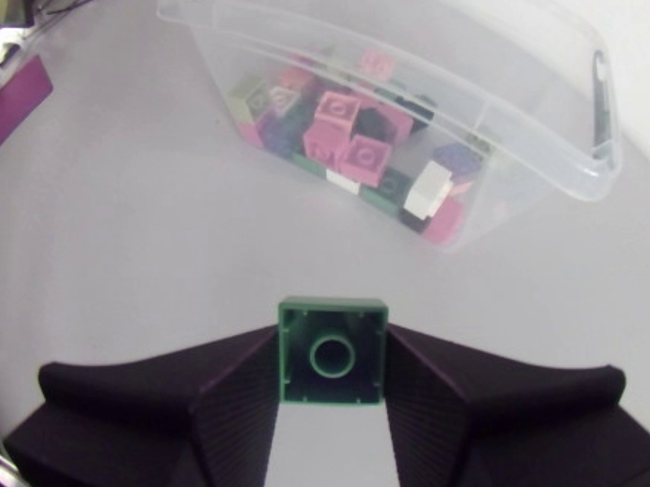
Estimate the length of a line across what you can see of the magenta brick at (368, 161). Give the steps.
Real size ≈ 2.9 cm
Edges: (346, 151), (384, 168)
Size in pixels = √((384 − 346)² + (168 − 151)²) = 42 px
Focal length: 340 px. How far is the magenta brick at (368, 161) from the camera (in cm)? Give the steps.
Depth = focal length × real size / size in pixels = 340 × 2.9 / 42 = 23.5 cm
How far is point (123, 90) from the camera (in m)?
0.348
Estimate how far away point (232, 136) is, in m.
0.317
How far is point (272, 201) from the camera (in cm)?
29.2
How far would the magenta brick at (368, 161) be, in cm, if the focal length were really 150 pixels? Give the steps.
Depth = focal length × real size / size in pixels = 150 × 2.9 / 42 = 10.4 cm
